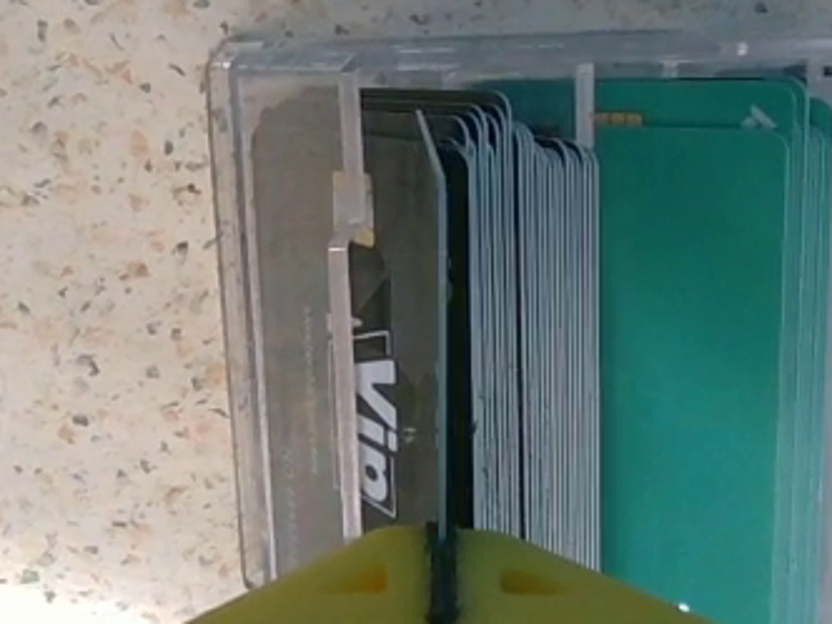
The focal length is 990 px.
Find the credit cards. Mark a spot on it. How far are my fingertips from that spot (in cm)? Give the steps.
Where the fingertips would meet: pixel (446, 582), depth ~ 9.3 cm
Credit cards: pixel (630, 334), depth ~ 14.5 cm
Forward = object depth - fingertip depth = 14.5 - 9.3 = 5.2 cm
Right of the fingertips ~ 2.8 cm
Down from the fingertips ~ -1.7 cm
Total distance = sqrt(forward**2 + right**2 + down**2) = sqrt(5.2**2 + 2.8**2 + (-1.7)**2) = 6.1 cm
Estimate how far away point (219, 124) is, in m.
0.18
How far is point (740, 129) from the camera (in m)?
0.14
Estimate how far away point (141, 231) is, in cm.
17.7
